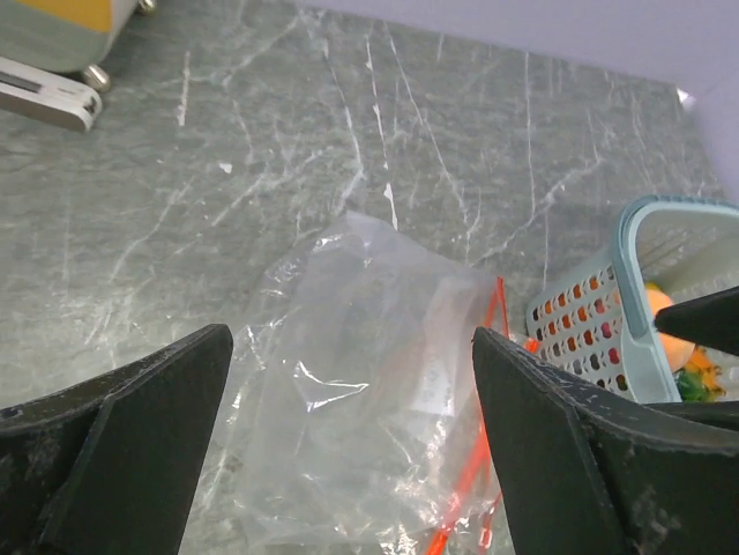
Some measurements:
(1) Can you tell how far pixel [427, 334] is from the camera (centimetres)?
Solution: 46.4 centimetres
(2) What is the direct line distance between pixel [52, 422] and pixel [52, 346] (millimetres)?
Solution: 347 millimetres
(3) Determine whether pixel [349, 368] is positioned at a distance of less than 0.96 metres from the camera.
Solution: yes
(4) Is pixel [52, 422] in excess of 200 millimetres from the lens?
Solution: no
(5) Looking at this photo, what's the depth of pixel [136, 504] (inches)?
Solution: 3.7 inches
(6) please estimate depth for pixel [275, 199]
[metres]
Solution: 0.468 metres
